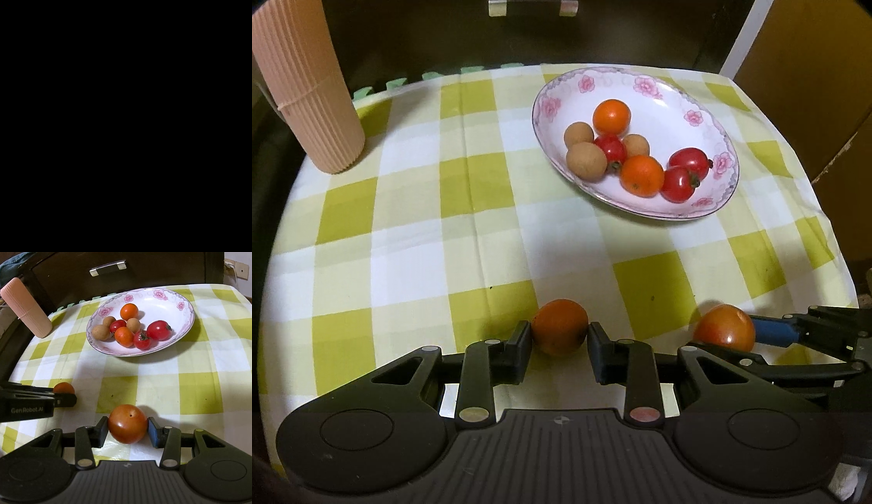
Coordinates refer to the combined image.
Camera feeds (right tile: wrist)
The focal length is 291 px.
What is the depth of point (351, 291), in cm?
16.2
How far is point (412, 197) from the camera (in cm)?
19.7
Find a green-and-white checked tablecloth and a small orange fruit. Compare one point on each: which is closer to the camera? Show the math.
Green-and-white checked tablecloth: pixel (415, 217), depth ~ 19.1 cm
Small orange fruit: pixel (559, 326), depth ~ 13.7 cm
Compare the depths: 13.7 < 19.1
Closer: small orange fruit
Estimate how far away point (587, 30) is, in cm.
25.0
